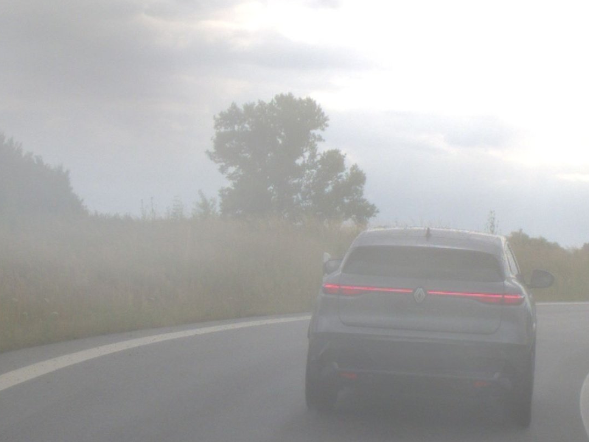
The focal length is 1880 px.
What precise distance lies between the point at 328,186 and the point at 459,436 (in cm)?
202

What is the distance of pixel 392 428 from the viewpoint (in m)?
13.5

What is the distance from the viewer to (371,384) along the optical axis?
1361 cm

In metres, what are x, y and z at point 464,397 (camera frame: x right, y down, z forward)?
(1.22, 1.25, 13.48)

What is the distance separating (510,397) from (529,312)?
633mm

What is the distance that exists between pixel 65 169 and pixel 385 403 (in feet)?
33.2

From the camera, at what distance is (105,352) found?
62.9 ft

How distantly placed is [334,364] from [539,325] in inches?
58.9

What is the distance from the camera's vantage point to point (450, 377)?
13.5 m

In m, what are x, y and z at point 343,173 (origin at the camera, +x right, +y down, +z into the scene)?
(0.36, -0.34, 13.80)

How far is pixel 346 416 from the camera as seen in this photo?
13.6 metres

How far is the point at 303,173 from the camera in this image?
13.6 meters

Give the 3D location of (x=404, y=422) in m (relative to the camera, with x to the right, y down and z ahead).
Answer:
(0.80, 1.44, 13.56)

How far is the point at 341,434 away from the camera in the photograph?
13564 millimetres

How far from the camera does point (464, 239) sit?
44.3ft

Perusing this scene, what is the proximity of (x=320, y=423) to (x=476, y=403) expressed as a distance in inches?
44.3

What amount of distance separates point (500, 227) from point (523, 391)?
118 centimetres

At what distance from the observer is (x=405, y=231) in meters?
13.6
